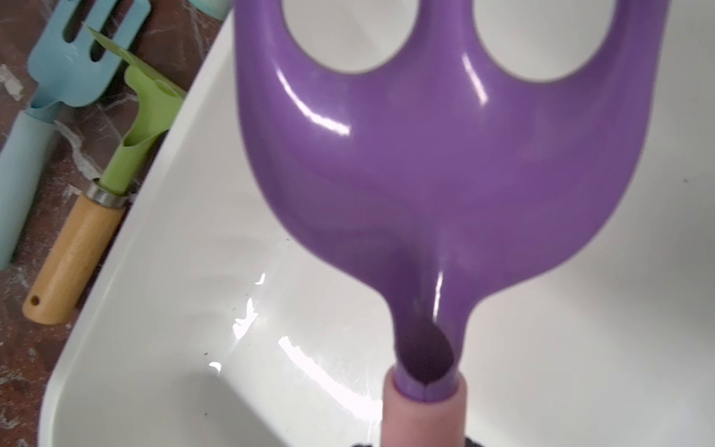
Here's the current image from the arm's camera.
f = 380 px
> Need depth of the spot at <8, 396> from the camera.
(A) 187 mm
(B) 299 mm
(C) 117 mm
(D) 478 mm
B
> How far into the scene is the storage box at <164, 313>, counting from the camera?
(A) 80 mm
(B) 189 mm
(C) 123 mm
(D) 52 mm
B
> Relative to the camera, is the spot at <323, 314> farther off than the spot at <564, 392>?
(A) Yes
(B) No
A
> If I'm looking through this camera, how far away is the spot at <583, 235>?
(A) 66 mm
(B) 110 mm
A
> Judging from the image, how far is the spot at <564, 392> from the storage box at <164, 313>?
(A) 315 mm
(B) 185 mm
B
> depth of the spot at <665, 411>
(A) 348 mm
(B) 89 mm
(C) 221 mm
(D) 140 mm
D
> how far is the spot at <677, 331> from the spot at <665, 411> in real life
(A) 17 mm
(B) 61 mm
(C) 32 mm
C
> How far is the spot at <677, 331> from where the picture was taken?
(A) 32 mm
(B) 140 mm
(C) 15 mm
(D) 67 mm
B
